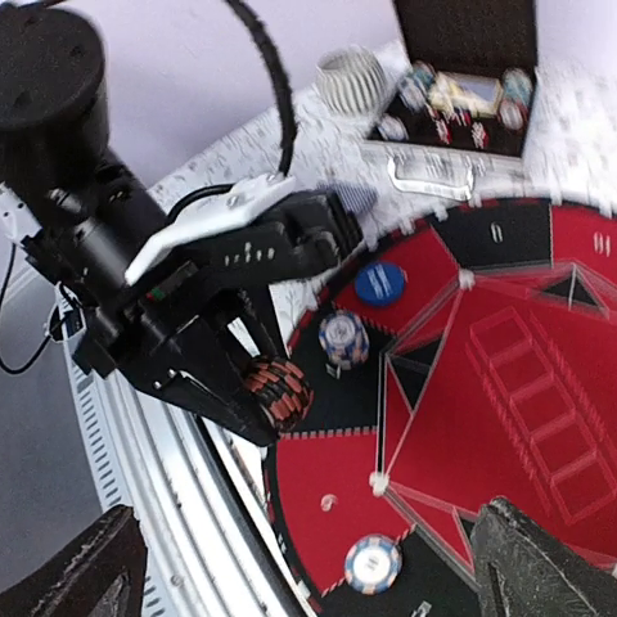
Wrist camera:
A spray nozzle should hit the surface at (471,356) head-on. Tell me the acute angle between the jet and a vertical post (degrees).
0

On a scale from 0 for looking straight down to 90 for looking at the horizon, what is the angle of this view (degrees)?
38

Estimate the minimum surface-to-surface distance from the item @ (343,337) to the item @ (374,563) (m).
0.149

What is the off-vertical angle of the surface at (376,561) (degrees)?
88

